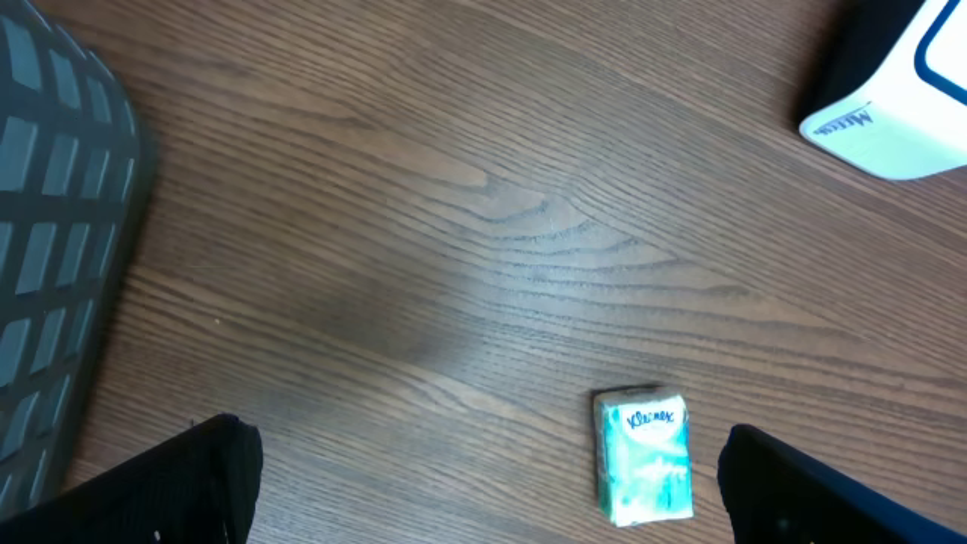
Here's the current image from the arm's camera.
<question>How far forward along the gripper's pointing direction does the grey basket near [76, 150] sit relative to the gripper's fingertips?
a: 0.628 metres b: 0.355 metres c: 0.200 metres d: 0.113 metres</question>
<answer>d</answer>
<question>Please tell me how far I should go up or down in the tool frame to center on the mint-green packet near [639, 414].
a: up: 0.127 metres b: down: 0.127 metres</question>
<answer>b</answer>
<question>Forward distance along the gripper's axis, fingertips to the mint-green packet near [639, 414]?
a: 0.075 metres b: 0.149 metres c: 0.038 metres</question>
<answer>b</answer>
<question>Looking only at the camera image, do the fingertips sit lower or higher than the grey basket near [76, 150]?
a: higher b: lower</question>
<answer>b</answer>
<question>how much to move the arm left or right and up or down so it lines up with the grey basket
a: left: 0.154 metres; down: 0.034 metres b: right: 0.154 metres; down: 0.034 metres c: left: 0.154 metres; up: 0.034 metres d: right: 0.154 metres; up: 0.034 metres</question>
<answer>c</answer>
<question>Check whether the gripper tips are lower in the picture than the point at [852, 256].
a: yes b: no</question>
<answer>a</answer>
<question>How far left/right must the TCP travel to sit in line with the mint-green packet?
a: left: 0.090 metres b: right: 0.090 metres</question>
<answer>b</answer>
